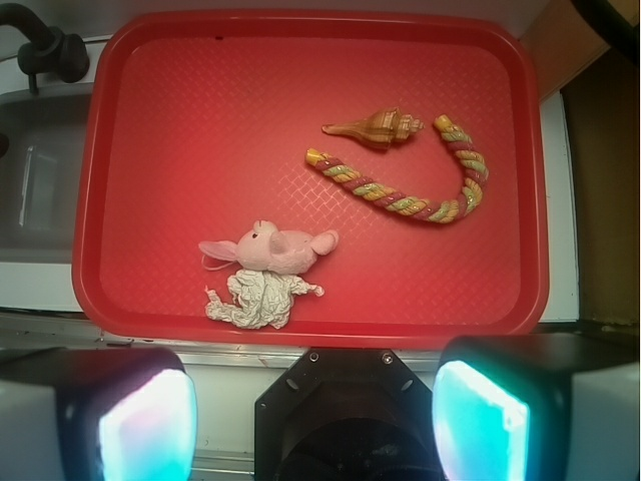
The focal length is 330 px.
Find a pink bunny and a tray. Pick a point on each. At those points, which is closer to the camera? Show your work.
Pink bunny: pixel (273, 249), depth ≈ 26.0 cm
Tray: pixel (180, 120), depth ≈ 31.9 cm
Comparison: 26.0 < 31.9
Closer to the camera: pink bunny
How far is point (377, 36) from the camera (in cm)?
31.8
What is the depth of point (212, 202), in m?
0.309
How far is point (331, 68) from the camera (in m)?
0.318
